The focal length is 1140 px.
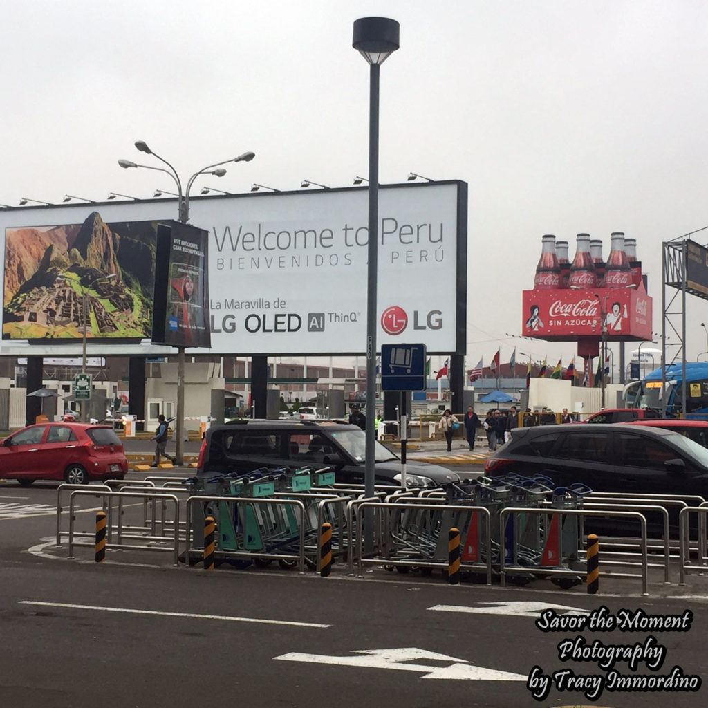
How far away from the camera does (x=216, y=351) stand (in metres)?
55.2

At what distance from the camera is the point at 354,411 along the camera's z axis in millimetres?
42312

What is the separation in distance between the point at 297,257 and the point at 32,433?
92.9 ft

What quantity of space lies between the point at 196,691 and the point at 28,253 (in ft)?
179

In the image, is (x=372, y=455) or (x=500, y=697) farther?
(x=372, y=455)

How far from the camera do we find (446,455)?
39.3 meters

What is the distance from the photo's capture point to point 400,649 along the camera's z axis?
848cm

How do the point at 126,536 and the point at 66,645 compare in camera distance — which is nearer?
the point at 66,645

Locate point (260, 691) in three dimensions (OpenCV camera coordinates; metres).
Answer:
(-0.59, 2.13, 7.18)

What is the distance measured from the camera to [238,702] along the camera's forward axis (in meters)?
6.91

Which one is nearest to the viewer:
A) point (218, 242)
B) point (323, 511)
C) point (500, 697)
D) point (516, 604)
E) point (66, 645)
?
point (500, 697)

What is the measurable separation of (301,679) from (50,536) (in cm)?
999

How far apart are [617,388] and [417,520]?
220ft

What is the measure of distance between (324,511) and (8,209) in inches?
1993

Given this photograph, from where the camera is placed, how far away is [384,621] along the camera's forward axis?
31.8 feet

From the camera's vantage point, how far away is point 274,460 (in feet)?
56.5

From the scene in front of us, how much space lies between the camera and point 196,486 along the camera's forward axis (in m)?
13.4

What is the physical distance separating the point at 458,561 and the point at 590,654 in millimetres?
3880

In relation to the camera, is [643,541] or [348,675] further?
[643,541]

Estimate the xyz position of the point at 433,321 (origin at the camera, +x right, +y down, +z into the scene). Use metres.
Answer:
(3.56, -1.44, 51.12)

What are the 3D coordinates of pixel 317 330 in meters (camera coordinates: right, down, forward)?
(-1.70, -1.12, 53.28)

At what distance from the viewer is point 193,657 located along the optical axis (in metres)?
8.24

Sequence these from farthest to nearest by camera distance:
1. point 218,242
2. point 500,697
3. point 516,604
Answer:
point 218,242
point 516,604
point 500,697
